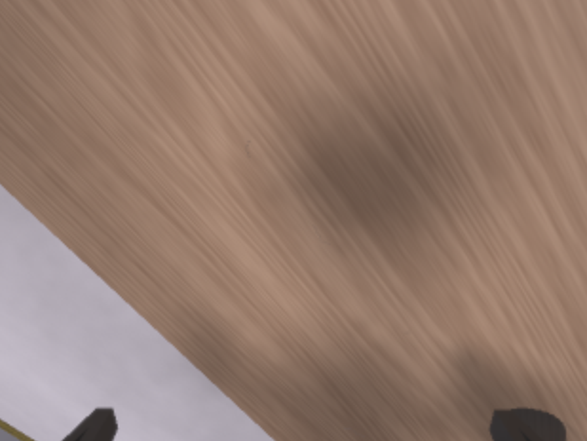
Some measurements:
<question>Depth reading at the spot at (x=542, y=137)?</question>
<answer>0.088 meters</answer>
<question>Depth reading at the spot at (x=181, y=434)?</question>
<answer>0.266 meters</answer>
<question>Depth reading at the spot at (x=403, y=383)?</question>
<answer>0.151 meters</answer>
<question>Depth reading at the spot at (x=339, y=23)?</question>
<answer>0.090 meters</answer>
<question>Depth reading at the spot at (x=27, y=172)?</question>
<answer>0.159 meters</answer>
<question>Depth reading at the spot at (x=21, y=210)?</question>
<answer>0.177 meters</answer>
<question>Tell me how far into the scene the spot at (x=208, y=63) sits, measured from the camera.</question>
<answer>0.106 meters</answer>
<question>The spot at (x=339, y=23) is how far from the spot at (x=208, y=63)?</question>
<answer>0.034 meters</answer>
